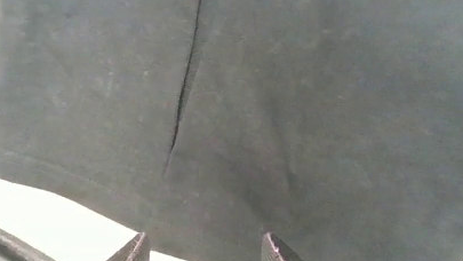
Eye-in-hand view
How far are you from the black t-shirt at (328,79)? Measure from the fingertips. Answer in a sentence.
The gap from the gripper tips to the black t-shirt is around 89 mm.
